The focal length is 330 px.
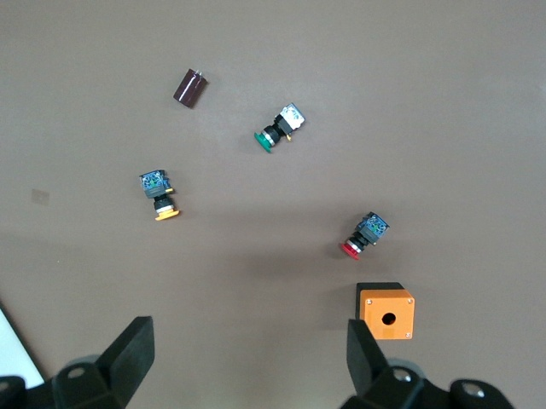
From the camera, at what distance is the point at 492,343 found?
1.923ft

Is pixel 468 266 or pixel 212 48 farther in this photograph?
pixel 468 266

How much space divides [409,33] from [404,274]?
0.39 m

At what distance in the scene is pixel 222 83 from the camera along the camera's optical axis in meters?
0.52

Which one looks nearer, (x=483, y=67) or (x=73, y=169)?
(x=483, y=67)

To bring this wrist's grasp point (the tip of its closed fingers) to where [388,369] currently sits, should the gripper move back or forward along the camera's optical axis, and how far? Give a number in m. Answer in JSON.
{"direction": "back", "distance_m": 0.055}

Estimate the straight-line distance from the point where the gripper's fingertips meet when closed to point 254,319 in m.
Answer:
0.45

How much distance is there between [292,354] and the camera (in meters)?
0.60

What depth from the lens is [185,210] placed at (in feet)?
1.83

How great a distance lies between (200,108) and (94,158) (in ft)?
0.65

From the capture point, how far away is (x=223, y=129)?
532mm

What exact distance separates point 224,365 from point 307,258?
256 mm

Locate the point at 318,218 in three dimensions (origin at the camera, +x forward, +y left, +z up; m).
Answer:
(0.554, -0.073, -0.021)

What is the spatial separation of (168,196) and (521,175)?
58.2 cm

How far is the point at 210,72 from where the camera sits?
1.697 ft

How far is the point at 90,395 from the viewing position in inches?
3.79

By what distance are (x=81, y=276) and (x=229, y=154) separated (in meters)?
0.34

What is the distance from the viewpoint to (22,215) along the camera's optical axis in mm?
565

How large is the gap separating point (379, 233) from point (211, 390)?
0.43 m

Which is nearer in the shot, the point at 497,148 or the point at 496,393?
the point at 496,393

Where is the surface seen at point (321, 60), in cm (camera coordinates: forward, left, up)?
(51.0, -7.1, 22.6)

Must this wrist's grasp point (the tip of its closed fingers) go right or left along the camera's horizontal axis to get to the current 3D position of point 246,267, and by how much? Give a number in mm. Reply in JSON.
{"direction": "left", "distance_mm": 39}

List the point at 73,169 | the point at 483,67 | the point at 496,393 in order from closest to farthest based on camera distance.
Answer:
the point at 496,393 → the point at 483,67 → the point at 73,169

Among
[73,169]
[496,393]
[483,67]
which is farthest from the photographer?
[73,169]

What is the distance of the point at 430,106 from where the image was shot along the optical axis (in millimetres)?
519

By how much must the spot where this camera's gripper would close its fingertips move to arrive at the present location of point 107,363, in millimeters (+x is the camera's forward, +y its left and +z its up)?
(-50, 48, 5)

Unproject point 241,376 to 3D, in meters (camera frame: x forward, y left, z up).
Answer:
(0.609, 0.062, -0.316)
